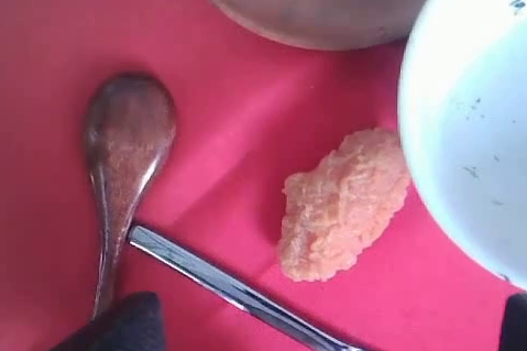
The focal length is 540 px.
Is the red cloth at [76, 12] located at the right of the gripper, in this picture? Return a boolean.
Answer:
False
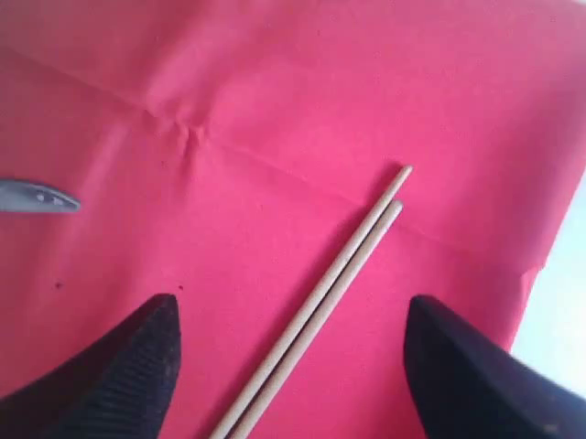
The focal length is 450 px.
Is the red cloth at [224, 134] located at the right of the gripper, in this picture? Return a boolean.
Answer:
False
